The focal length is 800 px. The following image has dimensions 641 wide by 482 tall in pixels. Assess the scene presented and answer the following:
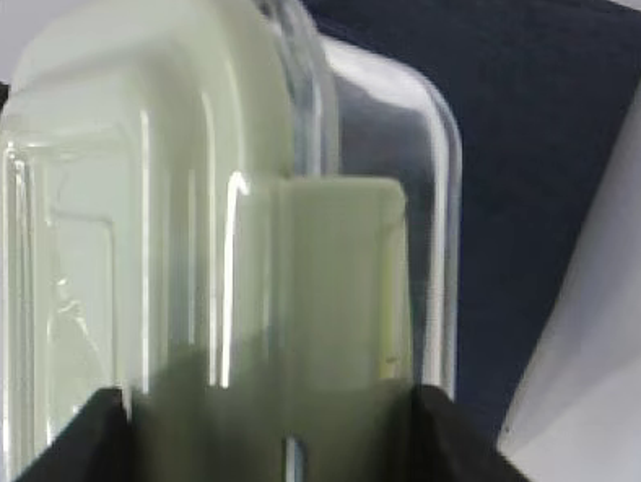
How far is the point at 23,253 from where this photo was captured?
0.476 feet

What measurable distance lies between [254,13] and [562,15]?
31.1 cm

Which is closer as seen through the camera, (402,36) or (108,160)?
(108,160)

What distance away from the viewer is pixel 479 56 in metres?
0.35

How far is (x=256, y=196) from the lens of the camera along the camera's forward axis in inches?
3.57

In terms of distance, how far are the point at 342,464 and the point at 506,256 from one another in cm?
28.5

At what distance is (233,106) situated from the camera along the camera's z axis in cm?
9.5

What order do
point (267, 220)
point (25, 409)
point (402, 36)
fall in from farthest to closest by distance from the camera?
point (402, 36), point (25, 409), point (267, 220)

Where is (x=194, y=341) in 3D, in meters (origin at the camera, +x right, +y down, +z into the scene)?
(-0.015, 0.012, 0.096)

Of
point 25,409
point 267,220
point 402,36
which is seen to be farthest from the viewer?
point 402,36

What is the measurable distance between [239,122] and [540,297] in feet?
1.04

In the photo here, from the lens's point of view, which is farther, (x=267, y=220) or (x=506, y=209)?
(x=506, y=209)

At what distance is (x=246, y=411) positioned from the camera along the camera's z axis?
0.09 metres

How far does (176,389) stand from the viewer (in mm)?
98

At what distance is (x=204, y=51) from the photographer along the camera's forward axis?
0.10 metres

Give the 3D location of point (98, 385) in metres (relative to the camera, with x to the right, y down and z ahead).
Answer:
(-0.035, 0.022, 0.122)

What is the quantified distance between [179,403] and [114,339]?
0.02 metres

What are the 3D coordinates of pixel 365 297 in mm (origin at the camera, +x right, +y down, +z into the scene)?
(5, 7, 96)

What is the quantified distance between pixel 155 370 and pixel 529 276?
0.30 m

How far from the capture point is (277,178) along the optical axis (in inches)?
3.60

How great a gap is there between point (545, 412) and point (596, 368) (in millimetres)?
36

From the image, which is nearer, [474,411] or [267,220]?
[267,220]

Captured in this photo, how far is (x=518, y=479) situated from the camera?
0.09 m
